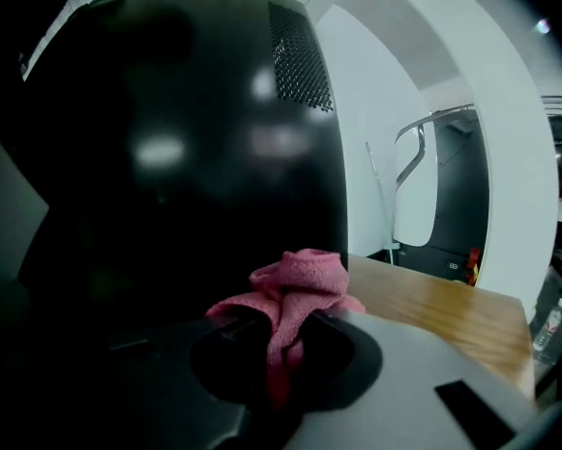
[INFO] closer to camera (pixel x=382, y=224 vs pixel x=417, y=243): Pixel x=417, y=243.
[INFO] closer to camera (pixel x=381, y=119 vs pixel x=412, y=218): Pixel x=412, y=218.
[INFO] closer to camera (pixel x=415, y=219 vs pixel x=349, y=133): Pixel x=415, y=219.
[INFO] pixel x=417, y=243 distance from pixel x=349, y=133: 938 millimeters.
[INFO] distance from camera to pixel x=306, y=276: 86 millimeters.
